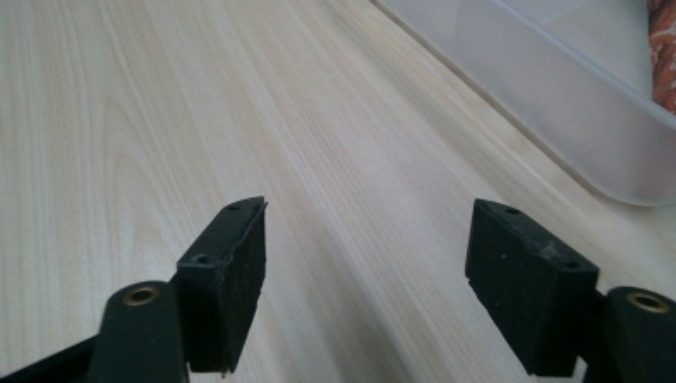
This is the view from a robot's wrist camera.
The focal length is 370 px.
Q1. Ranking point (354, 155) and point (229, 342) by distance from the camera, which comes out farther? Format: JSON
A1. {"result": "point (354, 155)"}

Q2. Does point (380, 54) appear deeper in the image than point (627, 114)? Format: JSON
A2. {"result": true}

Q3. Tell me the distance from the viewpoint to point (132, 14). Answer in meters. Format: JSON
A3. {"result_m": 0.241}

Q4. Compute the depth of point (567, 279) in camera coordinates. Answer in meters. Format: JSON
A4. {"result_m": 0.067}

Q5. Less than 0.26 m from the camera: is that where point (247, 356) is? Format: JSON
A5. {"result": true}

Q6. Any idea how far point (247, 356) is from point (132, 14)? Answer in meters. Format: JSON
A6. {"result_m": 0.231}

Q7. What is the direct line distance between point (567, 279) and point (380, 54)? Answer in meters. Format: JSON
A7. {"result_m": 0.166}

